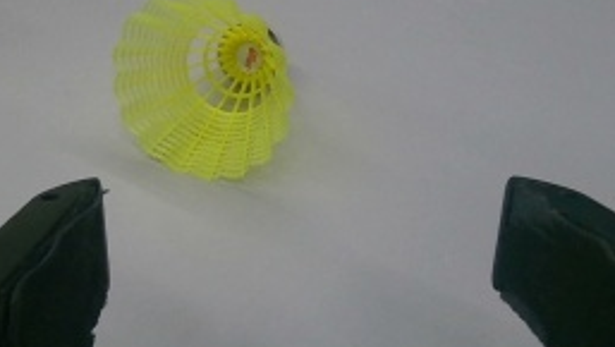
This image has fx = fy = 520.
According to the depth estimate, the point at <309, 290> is 15.7cm from the camera.
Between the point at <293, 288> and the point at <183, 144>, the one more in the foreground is the point at <293, 288>.
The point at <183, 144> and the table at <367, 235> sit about 7.5cm from each other.
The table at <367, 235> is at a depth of 17.6cm.
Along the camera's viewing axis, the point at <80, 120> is 20.3cm out.
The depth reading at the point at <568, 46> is 29.1cm.
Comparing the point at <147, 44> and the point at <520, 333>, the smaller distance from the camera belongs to the point at <520, 333>.
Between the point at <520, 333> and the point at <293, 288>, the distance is 6.6cm.
